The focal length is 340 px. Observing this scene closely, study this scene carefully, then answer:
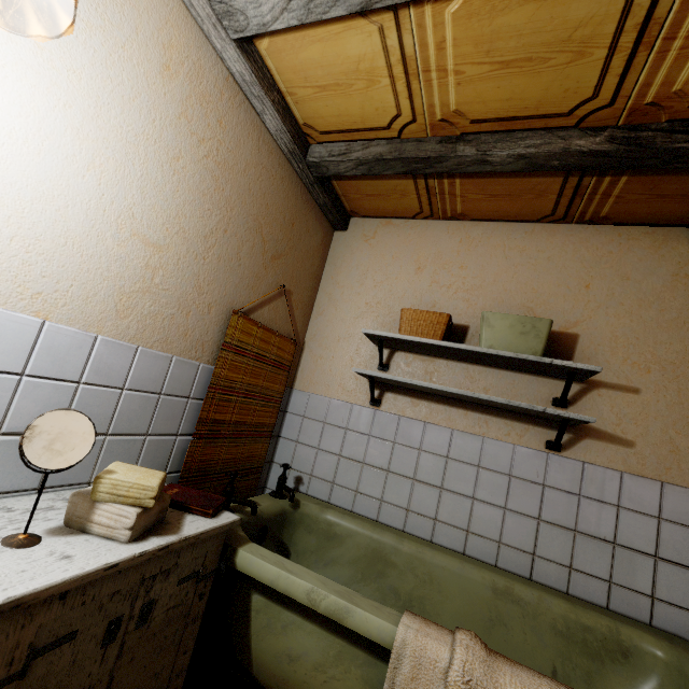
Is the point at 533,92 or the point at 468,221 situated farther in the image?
the point at 468,221

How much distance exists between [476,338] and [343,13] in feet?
5.82

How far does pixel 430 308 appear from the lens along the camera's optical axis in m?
2.42

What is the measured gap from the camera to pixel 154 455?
159 centimetres

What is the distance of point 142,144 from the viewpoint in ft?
4.28

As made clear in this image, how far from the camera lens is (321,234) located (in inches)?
105

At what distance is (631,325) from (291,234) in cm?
213

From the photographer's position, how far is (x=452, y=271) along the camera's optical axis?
2434 millimetres

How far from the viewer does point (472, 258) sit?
2408mm

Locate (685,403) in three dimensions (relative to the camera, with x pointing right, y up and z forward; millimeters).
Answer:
(1808, -311, 1828)

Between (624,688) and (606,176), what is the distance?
2.43 metres

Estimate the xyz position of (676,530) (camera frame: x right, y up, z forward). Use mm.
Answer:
(1657, -927, 1719)

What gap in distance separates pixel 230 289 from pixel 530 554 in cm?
219

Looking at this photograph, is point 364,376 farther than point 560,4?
Yes

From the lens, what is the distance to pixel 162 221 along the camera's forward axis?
1430 millimetres

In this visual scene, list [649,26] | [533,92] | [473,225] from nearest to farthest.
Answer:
[649,26], [533,92], [473,225]

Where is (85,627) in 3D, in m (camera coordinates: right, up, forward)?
(-0.68, -0.75, 0.91)

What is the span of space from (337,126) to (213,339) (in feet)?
4.49

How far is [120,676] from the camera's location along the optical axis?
1037 mm

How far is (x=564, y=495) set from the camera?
1.90m

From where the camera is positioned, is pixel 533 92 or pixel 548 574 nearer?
pixel 533 92

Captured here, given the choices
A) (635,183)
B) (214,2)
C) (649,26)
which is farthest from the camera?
(635,183)

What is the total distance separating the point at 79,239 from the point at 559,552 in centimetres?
262
